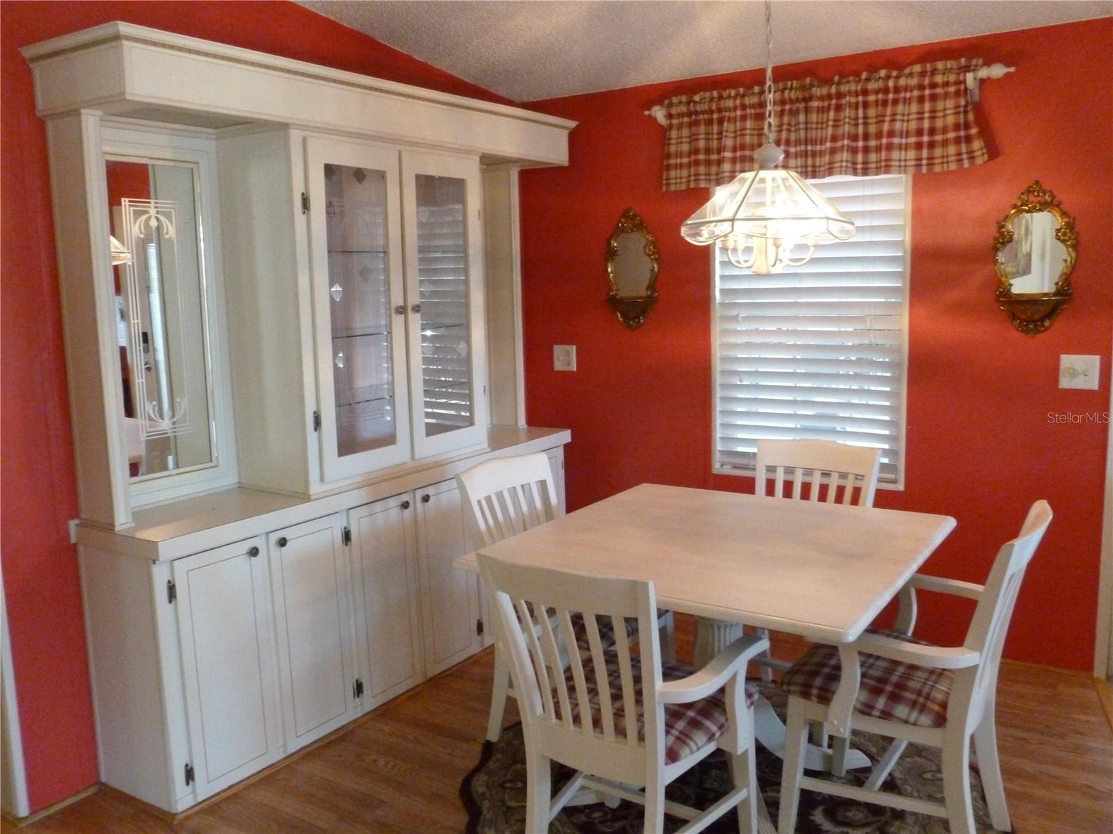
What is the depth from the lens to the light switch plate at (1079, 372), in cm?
316.4
